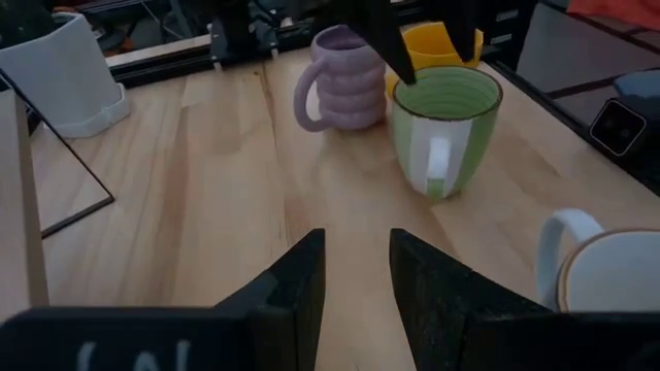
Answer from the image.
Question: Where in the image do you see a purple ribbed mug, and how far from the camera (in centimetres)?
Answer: (345, 76), 36 centimetres

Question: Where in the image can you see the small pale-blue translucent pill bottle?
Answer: This image doesn't seem to have a small pale-blue translucent pill bottle in it.

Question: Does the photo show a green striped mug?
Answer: Yes.

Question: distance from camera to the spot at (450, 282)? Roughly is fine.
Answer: Somewhere near 7 centimetres.

